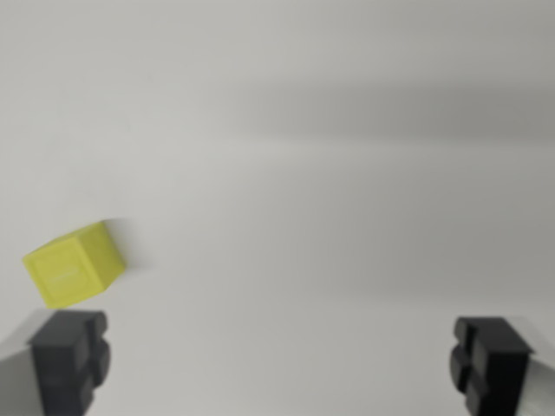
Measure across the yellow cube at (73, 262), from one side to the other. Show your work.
Physical size ≈ 5.7 cm
Edges: (61, 237), (91, 296)
Size in pixels = √((91 − 61)² + (296 − 237)²) = 66 px
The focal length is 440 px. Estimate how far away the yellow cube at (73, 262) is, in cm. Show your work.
Depth = focal length × physical size ÷ size in pixels = 440 × 5.7 ÷ 66 = 38.0 cm
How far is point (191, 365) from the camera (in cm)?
45.7
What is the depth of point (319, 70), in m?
0.389
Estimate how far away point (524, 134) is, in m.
0.402
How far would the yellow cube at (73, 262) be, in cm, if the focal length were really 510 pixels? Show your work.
Depth = focal length × physical size ÷ size in pixels = 510 × 5.7 ÷ 66 = 44.0 cm
